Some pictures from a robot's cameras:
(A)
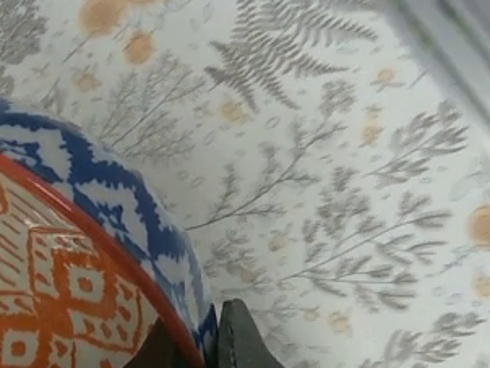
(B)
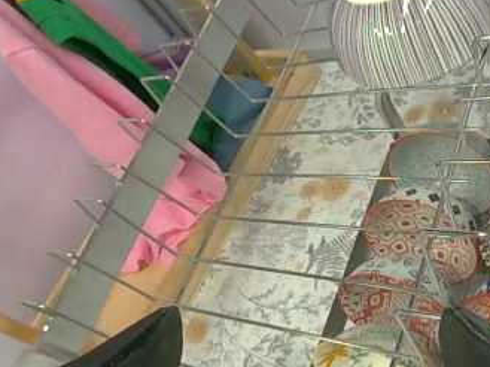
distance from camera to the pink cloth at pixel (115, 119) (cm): 61.9
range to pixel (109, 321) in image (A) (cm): 16.1
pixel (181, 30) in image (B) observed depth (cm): 110.7
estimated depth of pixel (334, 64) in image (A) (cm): 45.2
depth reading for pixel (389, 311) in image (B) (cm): 49.8
